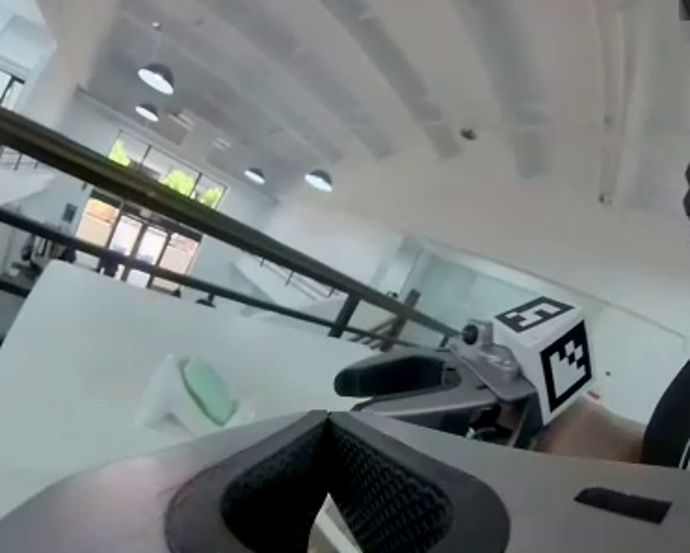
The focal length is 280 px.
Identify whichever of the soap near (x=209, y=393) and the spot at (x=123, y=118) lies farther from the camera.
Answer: spot at (x=123, y=118)
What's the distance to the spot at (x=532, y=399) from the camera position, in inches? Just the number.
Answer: 6.6
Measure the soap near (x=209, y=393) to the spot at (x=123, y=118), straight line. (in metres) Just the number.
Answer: 8.803
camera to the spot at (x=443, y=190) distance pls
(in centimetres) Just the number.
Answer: 491.7
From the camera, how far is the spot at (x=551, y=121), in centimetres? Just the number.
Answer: 287.0
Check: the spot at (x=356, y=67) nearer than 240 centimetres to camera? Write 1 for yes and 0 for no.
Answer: 0
